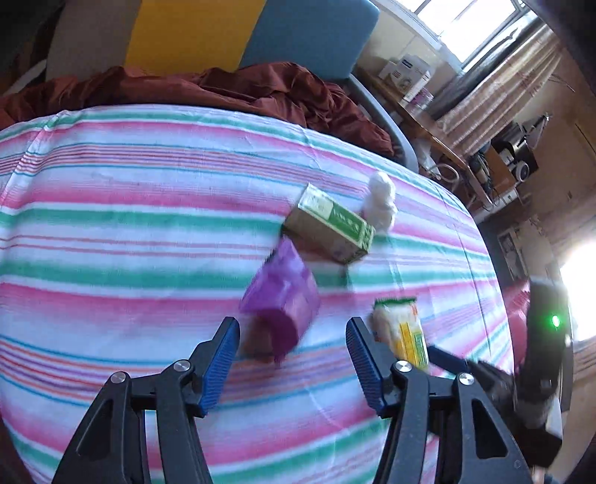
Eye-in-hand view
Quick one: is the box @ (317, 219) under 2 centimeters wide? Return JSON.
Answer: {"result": false}
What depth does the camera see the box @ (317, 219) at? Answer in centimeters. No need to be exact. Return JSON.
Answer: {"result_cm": 17}
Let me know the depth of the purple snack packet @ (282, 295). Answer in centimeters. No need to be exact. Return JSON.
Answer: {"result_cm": 12}
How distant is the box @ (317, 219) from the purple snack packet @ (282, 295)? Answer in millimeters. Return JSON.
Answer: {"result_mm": 75}
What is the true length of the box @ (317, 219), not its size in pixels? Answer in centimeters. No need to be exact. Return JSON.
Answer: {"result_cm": 7}
